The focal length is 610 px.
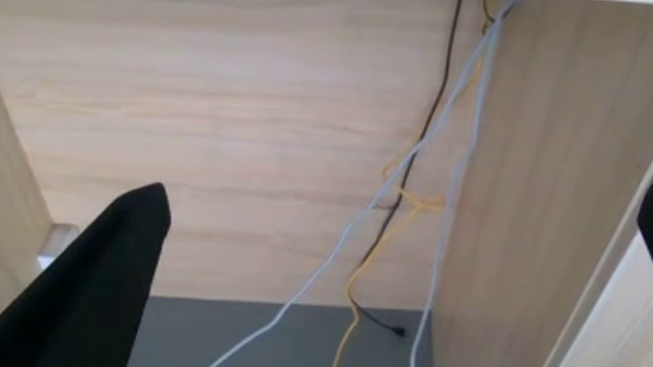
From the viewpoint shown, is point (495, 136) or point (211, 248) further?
point (211, 248)

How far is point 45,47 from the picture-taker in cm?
100.8

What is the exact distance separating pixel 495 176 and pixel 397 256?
0.433 metres

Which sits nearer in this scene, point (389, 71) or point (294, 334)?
point (389, 71)

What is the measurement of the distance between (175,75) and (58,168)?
1.080 feet

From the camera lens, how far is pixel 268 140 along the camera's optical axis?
1.093 metres

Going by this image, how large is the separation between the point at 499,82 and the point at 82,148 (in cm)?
73.2

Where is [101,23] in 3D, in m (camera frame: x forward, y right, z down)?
(0.973, -0.334, -0.237)

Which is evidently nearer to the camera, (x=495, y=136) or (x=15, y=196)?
(x=495, y=136)

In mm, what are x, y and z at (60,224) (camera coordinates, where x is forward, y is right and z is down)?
(1273, -527, 85)

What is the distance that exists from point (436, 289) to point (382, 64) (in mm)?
541

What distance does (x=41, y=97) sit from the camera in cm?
107.2

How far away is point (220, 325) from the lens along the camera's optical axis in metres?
1.363

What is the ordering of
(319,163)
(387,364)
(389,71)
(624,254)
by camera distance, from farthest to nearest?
(387,364), (319,163), (389,71), (624,254)

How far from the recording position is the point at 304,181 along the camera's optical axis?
1150 mm

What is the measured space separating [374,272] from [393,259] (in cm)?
5.9

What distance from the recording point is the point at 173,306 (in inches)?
55.01

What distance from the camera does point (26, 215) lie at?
1166 mm

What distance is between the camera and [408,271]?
4.232 ft

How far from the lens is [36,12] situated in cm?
97.1

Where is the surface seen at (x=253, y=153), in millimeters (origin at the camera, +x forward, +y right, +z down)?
(1115, -124, -49)

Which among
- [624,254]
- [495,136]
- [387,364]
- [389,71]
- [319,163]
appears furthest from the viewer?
[387,364]

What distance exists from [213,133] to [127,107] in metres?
0.145
